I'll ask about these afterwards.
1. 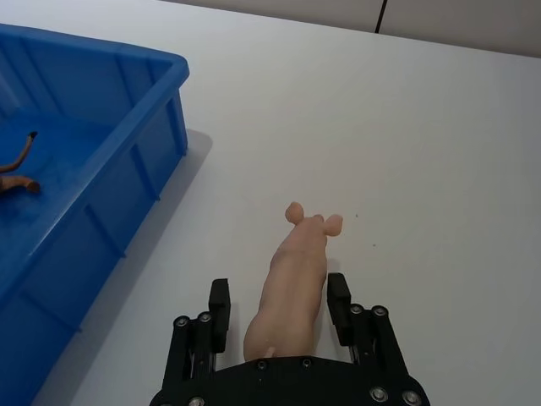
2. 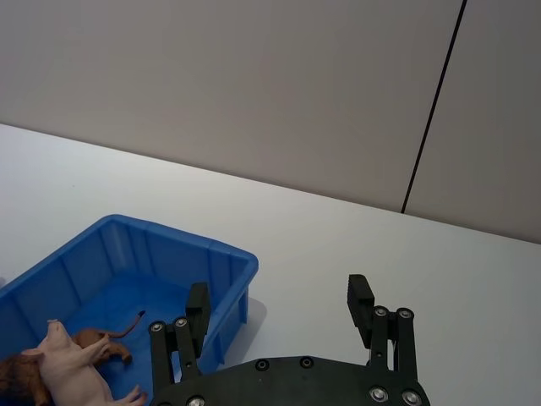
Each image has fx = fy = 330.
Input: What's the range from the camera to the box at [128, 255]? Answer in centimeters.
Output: 36.8
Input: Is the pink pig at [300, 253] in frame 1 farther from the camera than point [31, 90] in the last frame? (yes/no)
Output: No.
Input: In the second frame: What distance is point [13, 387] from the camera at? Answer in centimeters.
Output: 24.1
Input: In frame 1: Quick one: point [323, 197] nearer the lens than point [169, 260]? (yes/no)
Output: No.
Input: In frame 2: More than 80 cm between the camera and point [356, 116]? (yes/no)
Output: No.
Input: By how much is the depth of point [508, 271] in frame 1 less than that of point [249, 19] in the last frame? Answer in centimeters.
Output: 24.6
